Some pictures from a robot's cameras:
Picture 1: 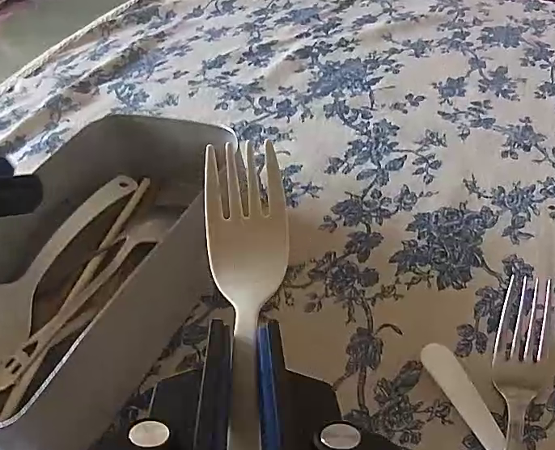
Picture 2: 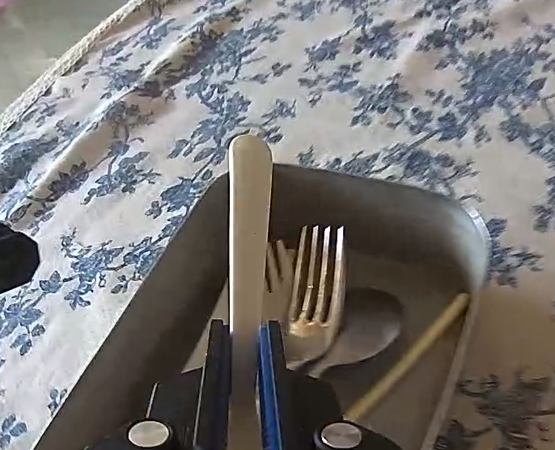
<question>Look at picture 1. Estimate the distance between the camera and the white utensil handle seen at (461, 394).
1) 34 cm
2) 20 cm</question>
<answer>2)</answer>
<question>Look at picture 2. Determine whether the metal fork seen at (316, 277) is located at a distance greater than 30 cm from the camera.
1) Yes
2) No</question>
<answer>2)</answer>
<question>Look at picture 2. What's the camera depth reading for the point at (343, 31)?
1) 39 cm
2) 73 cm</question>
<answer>1)</answer>
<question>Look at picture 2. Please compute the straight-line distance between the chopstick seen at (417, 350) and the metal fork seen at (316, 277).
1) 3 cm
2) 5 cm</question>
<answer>2)</answer>
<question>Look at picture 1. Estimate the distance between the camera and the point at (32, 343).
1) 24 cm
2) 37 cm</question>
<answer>1)</answer>
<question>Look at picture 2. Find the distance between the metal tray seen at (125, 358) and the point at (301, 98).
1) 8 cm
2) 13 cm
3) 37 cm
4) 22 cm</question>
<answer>4)</answer>
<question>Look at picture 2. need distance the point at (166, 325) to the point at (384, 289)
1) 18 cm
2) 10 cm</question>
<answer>2)</answer>
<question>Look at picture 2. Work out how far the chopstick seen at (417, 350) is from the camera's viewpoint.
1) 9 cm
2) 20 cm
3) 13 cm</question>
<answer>2)</answer>
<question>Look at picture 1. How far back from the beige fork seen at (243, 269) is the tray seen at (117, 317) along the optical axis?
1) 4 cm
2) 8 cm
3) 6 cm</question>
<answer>3)</answer>
